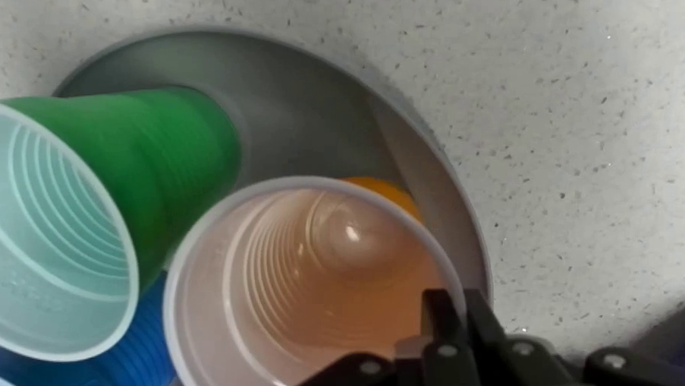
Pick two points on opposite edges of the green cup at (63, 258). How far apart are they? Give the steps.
Real size: about 8.9 cm
Opposite edges: (57, 98), (67, 360)
Apparent size = sqrt((67 - 57)^2 + (360 - 98)^2) = 262 px
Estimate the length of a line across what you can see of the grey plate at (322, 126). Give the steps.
Real size: about 17.6 cm
Opposite edges: (116, 45), (469, 207)
Apparent size = sqrt((469 - 116)^2 + (207 - 45)^2) = 388 px
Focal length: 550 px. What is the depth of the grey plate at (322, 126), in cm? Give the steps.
Depth = focal length * real size / apparent size = 550 * 17.6 / 388 = 24.9 cm
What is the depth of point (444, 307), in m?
0.154
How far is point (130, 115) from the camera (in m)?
0.204
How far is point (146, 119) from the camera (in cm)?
21.0
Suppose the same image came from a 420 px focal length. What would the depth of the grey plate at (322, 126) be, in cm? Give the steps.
Depth = focal length * real size / apparent size = 420 * 17.6 / 388 = 19.1 cm
